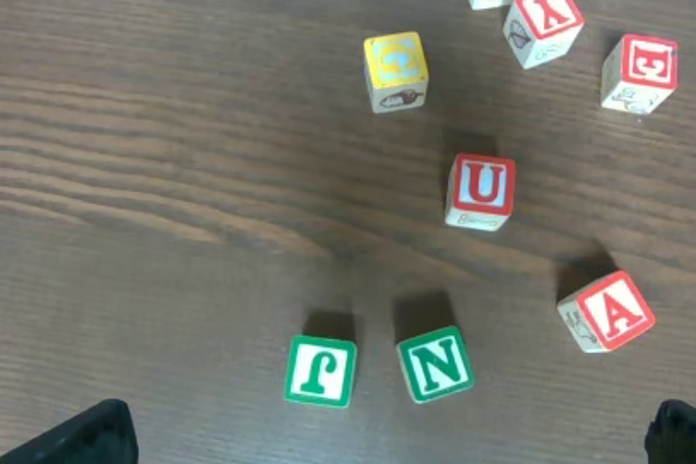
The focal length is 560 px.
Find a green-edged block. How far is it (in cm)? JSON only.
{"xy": [438, 372], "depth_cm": 25.6}
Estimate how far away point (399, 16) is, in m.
0.34
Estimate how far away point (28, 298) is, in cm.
29.0
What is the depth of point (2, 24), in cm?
32.9
